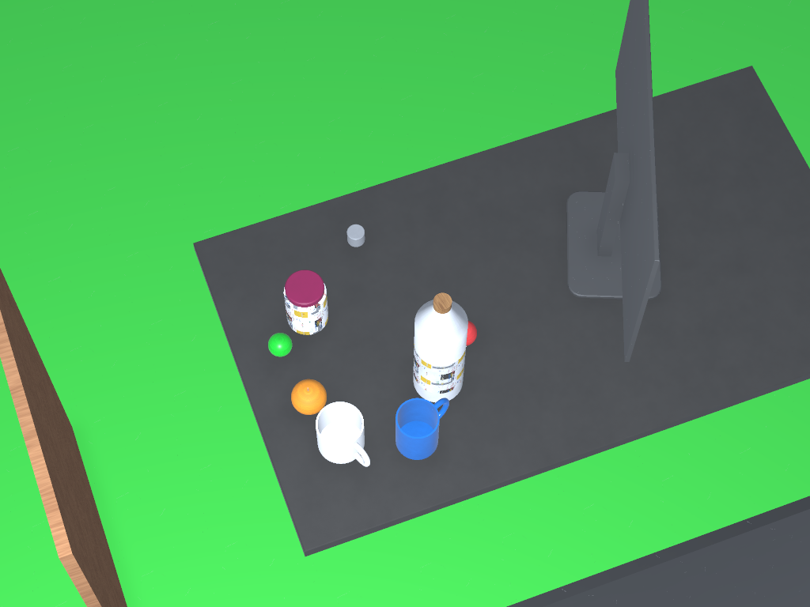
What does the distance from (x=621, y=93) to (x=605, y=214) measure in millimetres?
225

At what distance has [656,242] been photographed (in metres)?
2.522

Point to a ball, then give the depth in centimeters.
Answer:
[280, 344], 294.7 centimeters

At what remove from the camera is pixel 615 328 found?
9.877ft

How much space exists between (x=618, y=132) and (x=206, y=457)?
3.811ft

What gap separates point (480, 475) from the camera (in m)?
2.884

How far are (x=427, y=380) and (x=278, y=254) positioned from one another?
404 millimetres

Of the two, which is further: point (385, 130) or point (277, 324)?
point (385, 130)

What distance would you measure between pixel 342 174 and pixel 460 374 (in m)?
1.111

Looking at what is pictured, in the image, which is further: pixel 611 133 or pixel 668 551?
pixel 611 133

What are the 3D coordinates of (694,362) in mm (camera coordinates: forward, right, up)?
(2981, 515, -105)

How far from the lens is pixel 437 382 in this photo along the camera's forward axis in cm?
286.7

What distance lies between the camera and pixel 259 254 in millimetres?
3073

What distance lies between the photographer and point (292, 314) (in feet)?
9.637

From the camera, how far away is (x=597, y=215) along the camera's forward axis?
310.3cm

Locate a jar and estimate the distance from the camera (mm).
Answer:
[306, 302], 2893 mm

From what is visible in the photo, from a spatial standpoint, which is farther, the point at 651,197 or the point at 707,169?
the point at 707,169

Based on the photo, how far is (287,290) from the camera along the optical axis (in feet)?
9.524

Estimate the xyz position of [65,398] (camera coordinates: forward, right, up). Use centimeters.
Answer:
(362.7, -73.5, -20.6)
